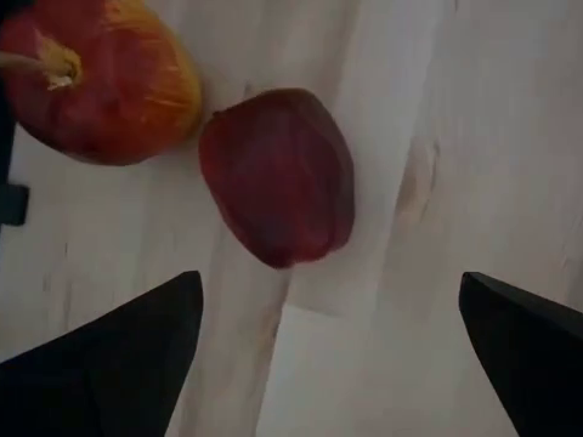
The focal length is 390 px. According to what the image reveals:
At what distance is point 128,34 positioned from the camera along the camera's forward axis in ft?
0.479

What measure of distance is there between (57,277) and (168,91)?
0.512 ft

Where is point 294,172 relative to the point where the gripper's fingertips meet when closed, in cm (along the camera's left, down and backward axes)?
(1.1, -3.6, -3.8)

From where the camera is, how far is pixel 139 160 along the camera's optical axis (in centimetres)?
17.3

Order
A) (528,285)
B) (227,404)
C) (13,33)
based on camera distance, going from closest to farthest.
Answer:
(13,33) → (528,285) → (227,404)

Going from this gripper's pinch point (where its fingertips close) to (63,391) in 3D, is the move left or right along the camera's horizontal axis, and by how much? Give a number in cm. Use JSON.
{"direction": "left", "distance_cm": 4.3}

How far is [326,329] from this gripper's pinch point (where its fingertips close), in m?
0.102

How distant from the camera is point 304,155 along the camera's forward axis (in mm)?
147

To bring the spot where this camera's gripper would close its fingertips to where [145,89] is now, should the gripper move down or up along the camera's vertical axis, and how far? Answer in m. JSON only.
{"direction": "up", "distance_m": 0.068}

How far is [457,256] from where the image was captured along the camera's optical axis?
187mm

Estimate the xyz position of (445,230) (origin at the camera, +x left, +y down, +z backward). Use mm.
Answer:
(-74, 6, -188)

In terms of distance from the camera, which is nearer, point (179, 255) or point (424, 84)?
point (424, 84)

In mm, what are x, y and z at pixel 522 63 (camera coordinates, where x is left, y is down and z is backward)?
(-106, -71, -179)

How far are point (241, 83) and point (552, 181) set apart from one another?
0.160m

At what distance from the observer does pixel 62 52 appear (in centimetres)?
14.5

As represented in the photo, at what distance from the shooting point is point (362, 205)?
198mm

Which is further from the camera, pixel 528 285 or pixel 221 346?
pixel 221 346

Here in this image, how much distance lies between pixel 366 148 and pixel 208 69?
0.097 meters

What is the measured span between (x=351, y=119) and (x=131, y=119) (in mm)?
103

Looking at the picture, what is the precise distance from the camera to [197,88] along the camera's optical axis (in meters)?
0.180

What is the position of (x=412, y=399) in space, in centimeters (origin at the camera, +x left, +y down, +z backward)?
(-6.0, 9.0, -19.4)

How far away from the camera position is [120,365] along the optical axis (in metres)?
0.066

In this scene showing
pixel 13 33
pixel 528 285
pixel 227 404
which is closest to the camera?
pixel 13 33

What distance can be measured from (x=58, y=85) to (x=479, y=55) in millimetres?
180

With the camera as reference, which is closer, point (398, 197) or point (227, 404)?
point (398, 197)

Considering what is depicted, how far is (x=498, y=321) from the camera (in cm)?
8.8

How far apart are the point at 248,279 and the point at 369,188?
0.080 m
